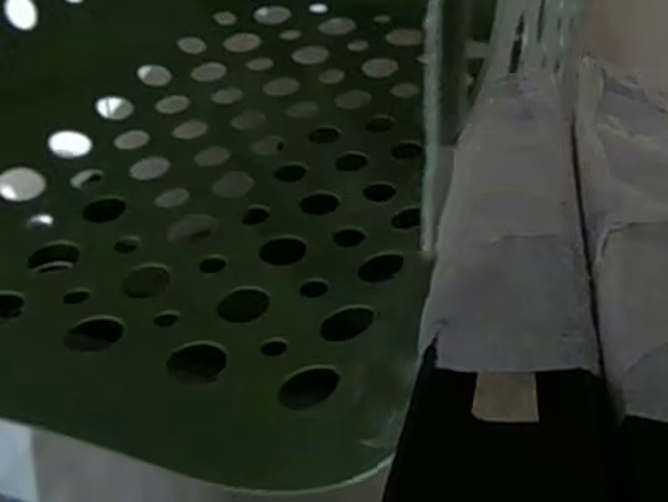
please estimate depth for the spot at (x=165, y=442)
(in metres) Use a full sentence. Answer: The spot at (x=165, y=442) appears at a camera distance of 0.31 metres.
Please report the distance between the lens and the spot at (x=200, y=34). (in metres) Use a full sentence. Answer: The camera is separated from the spot at (x=200, y=34) by 0.51 metres.
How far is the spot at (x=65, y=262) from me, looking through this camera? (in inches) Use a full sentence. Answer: The camera sees the spot at (x=65, y=262) at a depth of 15 inches.
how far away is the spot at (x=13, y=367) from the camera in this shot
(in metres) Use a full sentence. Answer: The camera is separated from the spot at (x=13, y=367) by 0.35 metres.
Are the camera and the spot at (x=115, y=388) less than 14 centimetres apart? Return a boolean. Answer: False
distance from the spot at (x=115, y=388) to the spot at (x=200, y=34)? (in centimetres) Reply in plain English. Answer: Straight-line distance, the spot at (x=115, y=388) to the spot at (x=200, y=34): 23 centimetres.
